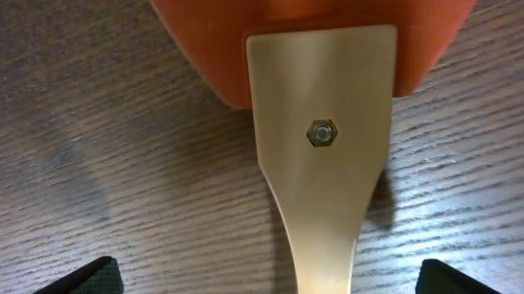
Relative to where the gripper currently aims, the wooden handle @ (321, 72) lies 0.5 inches right and 2.3 inches up.
